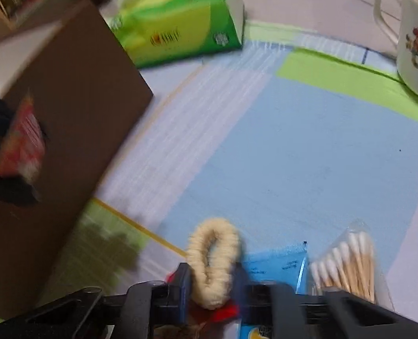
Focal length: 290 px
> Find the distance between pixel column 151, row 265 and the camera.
19.1 cm, roughly.
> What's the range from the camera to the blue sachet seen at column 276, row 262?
Maybe 14.9 cm.
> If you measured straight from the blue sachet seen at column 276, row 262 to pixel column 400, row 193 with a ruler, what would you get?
About 9.9 cm, straight-line.
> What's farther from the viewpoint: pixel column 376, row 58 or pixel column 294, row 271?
Pixel column 376, row 58 is the farther one.
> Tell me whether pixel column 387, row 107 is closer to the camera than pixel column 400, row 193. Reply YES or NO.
NO
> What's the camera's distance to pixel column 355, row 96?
21.4 cm or so.
